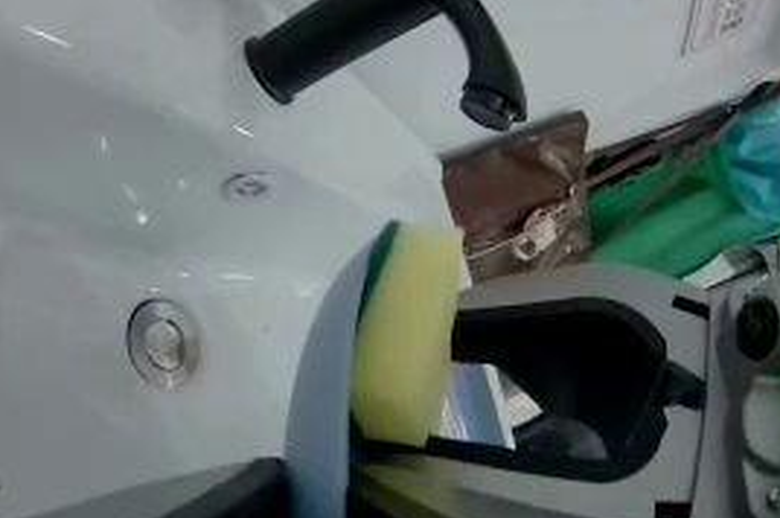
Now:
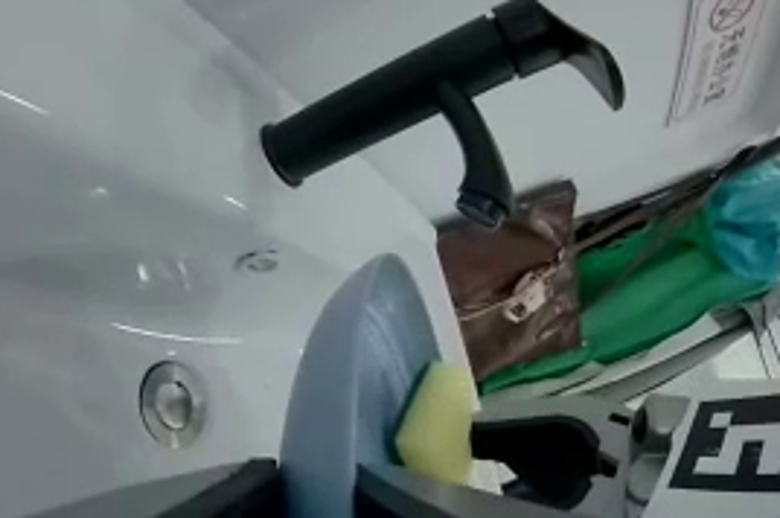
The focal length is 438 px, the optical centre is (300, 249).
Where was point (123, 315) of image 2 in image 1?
[104, 251]
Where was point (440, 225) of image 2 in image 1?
[446, 160]
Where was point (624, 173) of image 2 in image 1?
[637, 105]
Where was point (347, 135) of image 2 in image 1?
[340, 42]
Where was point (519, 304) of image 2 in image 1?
[528, 241]
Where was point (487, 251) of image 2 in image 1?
[495, 186]
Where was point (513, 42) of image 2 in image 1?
out of view
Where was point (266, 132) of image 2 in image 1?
[250, 46]
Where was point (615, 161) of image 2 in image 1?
[627, 92]
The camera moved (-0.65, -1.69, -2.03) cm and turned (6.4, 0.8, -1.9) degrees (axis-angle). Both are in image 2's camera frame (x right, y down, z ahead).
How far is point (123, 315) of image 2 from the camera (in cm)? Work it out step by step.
Match in image 1: (104, 251)
Lens distortion: too large to triangulate
Depth ≈ 27.2 cm
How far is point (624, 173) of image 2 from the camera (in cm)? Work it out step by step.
Match in image 1: (637, 105)
Lens distortion: too large to triangulate
Depth ≈ 55.3 cm
